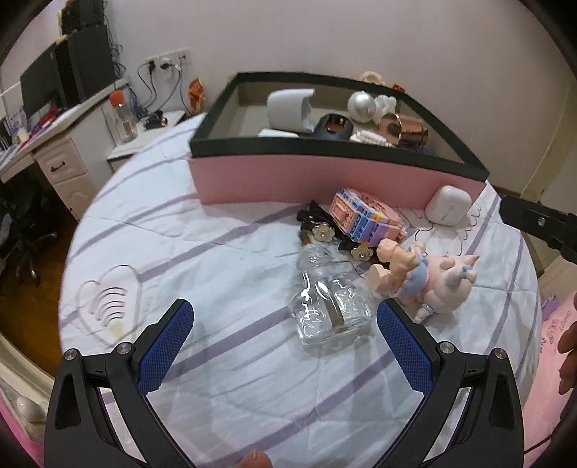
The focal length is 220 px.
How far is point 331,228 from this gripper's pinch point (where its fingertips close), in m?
0.058

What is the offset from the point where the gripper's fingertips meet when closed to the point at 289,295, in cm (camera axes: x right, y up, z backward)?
(0.4, -0.1, 0.0)

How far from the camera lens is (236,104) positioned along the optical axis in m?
0.276

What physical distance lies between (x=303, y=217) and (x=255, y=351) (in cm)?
9.9

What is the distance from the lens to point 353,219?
0.134 metres

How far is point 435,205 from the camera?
16.3cm

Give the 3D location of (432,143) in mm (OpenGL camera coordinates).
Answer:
(203, 126, -232)

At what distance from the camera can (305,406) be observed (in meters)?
0.091

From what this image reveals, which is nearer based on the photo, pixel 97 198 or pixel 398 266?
pixel 398 266

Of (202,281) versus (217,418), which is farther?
(202,281)

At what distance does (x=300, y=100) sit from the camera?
208 mm

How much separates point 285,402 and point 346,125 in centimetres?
27.3

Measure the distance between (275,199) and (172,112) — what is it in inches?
44.67

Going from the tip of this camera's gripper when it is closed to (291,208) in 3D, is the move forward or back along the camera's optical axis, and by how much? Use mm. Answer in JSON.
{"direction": "forward", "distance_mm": 44}

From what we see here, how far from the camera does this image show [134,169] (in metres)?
0.201

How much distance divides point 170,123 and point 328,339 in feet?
3.605

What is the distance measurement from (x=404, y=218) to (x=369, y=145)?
0.076 meters

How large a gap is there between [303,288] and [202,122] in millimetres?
146

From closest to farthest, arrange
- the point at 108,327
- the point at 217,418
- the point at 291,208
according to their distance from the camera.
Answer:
the point at 217,418 < the point at 108,327 < the point at 291,208

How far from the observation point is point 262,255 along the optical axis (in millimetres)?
147

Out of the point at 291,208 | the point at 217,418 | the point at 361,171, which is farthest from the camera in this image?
the point at 291,208

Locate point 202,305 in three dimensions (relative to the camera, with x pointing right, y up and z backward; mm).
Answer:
(-48, -41, -123)

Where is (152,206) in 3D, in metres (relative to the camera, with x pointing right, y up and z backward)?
(-0.113, 0.026, -0.168)

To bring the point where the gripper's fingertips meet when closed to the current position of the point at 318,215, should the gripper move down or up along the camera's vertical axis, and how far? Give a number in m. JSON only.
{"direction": "up", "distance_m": 0.051}

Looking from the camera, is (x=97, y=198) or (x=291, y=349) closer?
(x=291, y=349)

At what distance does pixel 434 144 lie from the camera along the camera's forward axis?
231 mm

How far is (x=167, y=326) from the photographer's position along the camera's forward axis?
3.19 inches
